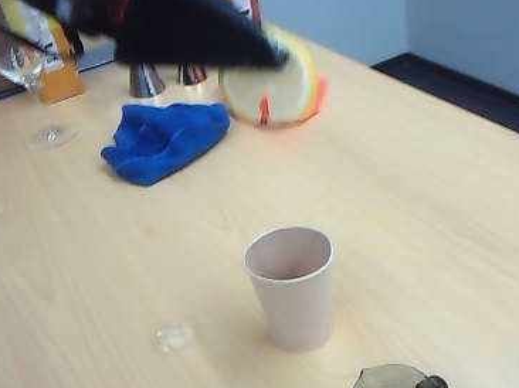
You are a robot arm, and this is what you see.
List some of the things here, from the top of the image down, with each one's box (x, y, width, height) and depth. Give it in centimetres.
yellow white round container: [218, 27, 107, 99]; 34.2 cm
metal jigger: [177, 64, 30, 21]; 108.9 cm
blue cloth: [101, 103, 129, 83]; 87.9 cm
white cup: [244, 225, 91, 126]; 57.5 cm

